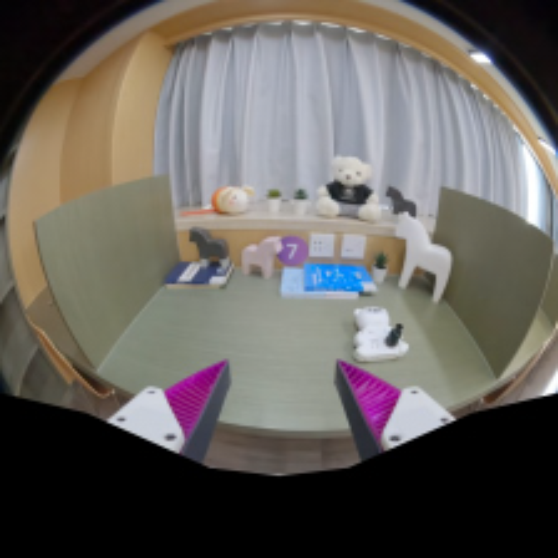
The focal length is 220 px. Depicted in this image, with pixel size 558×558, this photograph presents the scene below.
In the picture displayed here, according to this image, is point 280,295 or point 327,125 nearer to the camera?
point 280,295

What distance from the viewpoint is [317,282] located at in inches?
27.20

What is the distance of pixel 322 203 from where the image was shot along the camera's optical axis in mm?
743

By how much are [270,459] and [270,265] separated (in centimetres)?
88.4

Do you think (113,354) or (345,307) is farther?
(345,307)

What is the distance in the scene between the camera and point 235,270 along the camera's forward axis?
32.64 inches

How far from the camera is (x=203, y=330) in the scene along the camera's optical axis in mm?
536

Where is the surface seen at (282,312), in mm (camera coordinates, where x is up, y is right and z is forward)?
(-95, 9, 603)

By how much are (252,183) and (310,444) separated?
4.543ft

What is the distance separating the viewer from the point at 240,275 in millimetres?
797

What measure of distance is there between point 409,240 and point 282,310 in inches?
18.98

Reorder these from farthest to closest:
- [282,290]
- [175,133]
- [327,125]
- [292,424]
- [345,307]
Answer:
1. [175,133]
2. [327,125]
3. [282,290]
4. [345,307]
5. [292,424]

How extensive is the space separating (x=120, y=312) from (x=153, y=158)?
918mm

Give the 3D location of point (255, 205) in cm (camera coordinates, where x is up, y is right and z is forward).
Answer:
(34.6, -11.4, 99.6)

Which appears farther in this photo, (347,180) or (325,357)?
(347,180)

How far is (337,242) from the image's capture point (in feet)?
2.484

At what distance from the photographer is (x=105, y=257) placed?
0.425 metres

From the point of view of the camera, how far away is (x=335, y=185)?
2.486 feet

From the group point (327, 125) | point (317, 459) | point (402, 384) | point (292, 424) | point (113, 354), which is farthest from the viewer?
point (327, 125)

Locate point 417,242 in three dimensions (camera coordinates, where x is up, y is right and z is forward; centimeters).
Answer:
(11.8, 45.8, 61.3)

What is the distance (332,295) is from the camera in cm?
65.6

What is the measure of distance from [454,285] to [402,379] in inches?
16.88

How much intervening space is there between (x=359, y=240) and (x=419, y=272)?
326 millimetres
